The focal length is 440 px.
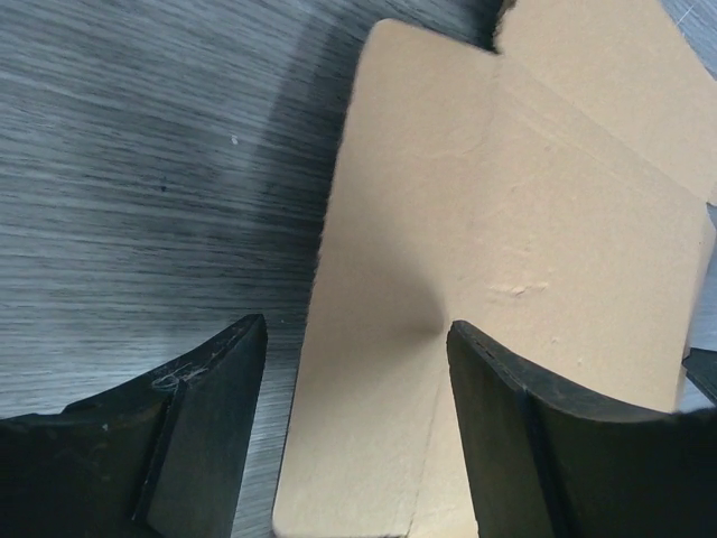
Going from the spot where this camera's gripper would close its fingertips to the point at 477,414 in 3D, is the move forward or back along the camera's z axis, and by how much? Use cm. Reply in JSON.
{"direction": "back", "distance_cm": 3.8}

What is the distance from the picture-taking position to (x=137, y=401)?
0.08m

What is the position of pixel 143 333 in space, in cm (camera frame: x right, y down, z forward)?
(-7.0, 2.0, 14.2)

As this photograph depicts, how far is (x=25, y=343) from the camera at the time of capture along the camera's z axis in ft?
0.41

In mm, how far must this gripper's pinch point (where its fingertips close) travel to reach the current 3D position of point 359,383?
22

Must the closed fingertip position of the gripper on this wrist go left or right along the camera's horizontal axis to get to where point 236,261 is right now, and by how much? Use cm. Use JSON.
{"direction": "left", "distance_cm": 3.9}

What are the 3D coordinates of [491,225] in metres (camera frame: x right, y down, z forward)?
(0.051, -0.018, 0.171)

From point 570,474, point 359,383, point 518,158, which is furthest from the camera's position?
point 518,158

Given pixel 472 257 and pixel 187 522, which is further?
pixel 472 257

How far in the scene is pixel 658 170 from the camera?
9.22 inches

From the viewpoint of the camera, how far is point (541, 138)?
0.18m

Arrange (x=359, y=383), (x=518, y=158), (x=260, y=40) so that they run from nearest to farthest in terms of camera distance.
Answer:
(x=260, y=40)
(x=359, y=383)
(x=518, y=158)

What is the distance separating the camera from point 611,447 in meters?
0.05

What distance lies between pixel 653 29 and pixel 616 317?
0.474 ft

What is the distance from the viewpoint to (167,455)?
7.4cm

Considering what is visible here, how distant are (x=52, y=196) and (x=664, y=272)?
1.015 feet

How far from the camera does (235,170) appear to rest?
5.35 inches

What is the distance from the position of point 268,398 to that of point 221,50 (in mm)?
128

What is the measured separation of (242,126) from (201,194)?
0.079 ft

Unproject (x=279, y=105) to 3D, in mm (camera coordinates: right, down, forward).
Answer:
(-25, -51, 135)

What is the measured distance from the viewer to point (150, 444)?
0.07 meters

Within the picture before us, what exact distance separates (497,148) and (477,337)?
0.263ft

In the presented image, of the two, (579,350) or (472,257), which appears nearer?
(472,257)

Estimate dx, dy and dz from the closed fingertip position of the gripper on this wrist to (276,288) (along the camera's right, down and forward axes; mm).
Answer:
(-28, -10, 11)

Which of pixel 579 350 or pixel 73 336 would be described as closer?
pixel 73 336

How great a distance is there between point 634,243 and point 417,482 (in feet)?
0.57

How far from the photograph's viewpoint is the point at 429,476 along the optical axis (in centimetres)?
17.3
